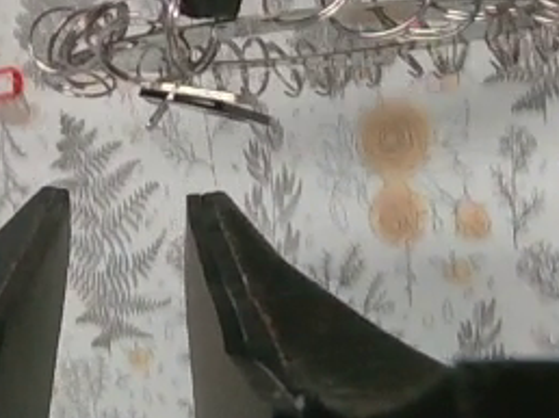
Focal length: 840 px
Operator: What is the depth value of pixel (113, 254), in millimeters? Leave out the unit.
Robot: 543
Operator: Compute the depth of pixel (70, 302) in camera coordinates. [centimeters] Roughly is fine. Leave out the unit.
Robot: 56
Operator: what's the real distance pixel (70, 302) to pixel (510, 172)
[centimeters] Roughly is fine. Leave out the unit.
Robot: 29
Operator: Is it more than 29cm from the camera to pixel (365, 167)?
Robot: yes
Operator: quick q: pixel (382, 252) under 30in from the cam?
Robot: yes
